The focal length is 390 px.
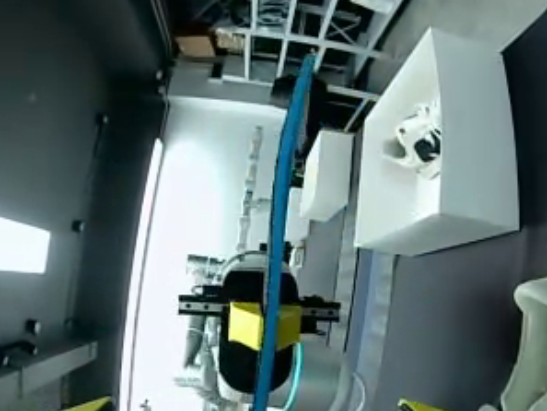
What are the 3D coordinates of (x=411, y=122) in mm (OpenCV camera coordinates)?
(260, -163, 693)

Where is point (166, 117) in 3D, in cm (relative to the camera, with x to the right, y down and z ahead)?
(-146.8, -126.7, 518.6)

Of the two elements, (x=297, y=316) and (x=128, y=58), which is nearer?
(x=297, y=316)

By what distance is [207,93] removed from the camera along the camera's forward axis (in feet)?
16.760

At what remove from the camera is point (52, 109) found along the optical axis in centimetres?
354.0

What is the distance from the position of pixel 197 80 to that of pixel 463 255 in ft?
16.717

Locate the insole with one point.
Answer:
[280, 216]

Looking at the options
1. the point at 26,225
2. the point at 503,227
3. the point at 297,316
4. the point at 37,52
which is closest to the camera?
the point at 297,316

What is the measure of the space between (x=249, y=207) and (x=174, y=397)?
8.554 feet

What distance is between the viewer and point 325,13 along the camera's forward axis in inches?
143.20

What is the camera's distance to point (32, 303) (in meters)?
3.491

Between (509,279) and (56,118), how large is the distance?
4302mm

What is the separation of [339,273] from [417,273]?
707mm

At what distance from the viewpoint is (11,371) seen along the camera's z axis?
2495 millimetres

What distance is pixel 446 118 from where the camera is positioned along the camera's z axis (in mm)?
483

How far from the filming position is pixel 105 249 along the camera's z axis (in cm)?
471.5

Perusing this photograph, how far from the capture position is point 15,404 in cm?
298.8

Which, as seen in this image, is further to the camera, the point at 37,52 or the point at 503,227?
the point at 37,52
